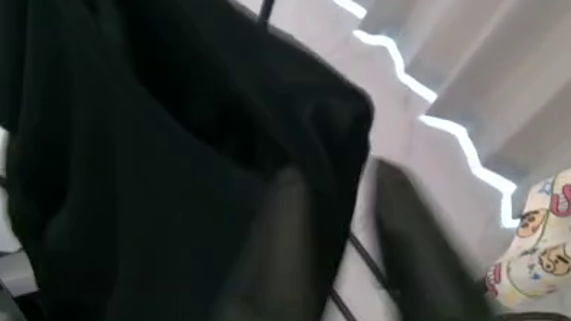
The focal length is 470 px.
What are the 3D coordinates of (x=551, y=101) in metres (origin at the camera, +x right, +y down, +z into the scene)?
(0.683, -0.151, 1.184)

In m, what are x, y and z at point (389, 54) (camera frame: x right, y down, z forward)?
(0.358, -0.365, 1.621)

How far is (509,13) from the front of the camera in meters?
1.205

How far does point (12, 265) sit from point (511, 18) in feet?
4.049

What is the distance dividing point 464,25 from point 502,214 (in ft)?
1.854

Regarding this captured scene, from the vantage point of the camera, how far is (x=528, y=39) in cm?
119.3

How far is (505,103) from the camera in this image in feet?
4.289

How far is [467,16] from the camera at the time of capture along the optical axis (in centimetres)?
131.4

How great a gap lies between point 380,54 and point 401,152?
1.305 ft

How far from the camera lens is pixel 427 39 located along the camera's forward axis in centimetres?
145.2

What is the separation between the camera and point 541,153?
4.152 ft

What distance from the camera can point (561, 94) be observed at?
1.159m

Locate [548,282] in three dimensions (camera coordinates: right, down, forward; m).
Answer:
(0.295, 0.137, 0.507)

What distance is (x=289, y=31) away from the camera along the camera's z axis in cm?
158.5

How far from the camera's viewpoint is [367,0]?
5.217 ft
